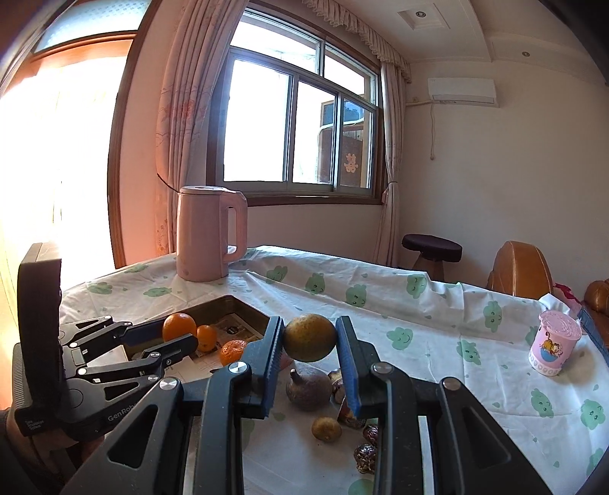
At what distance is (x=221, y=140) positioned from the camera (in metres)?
1.118

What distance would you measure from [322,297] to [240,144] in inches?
48.61

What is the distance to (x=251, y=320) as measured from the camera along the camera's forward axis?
34.7cm

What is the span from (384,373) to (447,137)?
8.899 ft

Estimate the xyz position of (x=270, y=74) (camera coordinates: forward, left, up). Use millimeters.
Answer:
(1238, 258, 1317)

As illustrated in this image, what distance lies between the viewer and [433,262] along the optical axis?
1.898 metres

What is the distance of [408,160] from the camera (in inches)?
89.51

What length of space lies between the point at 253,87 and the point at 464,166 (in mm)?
2082

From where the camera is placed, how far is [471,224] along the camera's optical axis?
6.314 ft

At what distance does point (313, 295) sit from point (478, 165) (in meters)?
2.367

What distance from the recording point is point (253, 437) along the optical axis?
176 millimetres

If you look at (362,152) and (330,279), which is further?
(362,152)

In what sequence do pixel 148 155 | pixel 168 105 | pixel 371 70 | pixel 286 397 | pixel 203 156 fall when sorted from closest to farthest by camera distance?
pixel 286 397 → pixel 168 105 → pixel 148 155 → pixel 203 156 → pixel 371 70

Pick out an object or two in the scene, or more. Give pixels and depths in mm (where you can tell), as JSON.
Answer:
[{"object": "pink cup", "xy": [554, 347]}, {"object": "dark purple fruit", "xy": [307, 385], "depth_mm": 209}, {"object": "yellow-brown round fruit", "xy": [309, 337], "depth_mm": 105}]

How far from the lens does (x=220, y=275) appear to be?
21.31 inches

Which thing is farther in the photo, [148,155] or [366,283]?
[148,155]

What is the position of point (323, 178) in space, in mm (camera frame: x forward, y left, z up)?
(1879, -136, 702)

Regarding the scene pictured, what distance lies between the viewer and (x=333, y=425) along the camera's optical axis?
0.177 m
